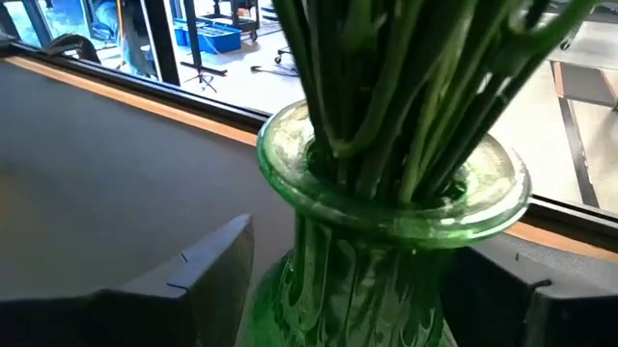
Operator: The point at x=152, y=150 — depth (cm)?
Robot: 28.0 cm.
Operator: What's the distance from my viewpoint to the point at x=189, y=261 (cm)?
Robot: 7.1 cm.
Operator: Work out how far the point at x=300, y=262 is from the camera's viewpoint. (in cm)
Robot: 8.3 cm.
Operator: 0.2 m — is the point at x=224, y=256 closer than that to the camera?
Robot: Yes.
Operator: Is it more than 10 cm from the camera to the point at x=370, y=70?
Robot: No.
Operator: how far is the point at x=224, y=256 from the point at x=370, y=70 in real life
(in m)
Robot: 0.054 m.
